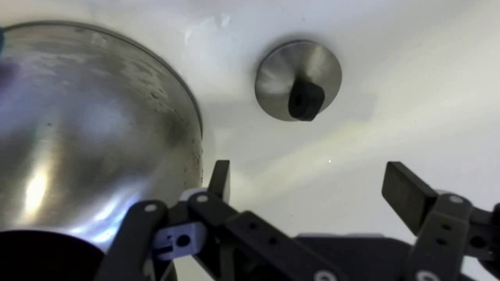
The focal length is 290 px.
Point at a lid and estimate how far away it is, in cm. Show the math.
Position in the image: (278, 79)
Edges: (254, 80), (341, 80)
Size in the image = 341 - 254 = 87 px
Real size ≈ 7.4 cm
Depth = focal length · real size / size in the image = 290 · 7.4 / 87 = 24.7 cm
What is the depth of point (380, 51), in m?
0.236
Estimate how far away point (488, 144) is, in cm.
31.8
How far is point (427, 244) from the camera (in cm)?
8.3
